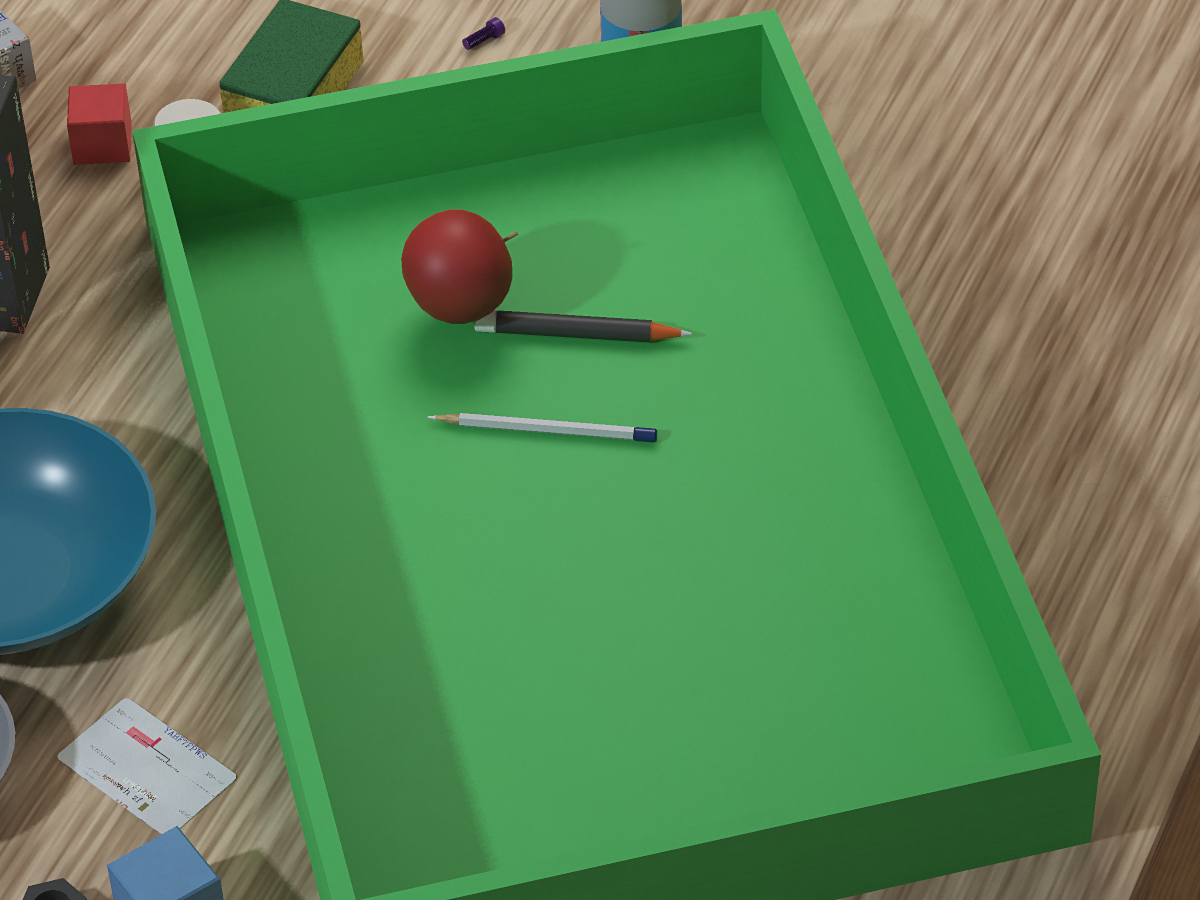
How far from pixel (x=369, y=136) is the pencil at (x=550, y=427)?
about 0.24 metres

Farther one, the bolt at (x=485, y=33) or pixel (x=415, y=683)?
the bolt at (x=485, y=33)

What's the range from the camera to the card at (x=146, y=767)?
about 2.11 metres

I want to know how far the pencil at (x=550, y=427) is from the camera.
about 2.26 metres

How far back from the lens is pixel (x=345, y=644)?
about 2.16 metres

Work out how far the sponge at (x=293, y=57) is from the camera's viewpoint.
about 2.44 metres

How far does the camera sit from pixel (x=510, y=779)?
about 2.09 metres

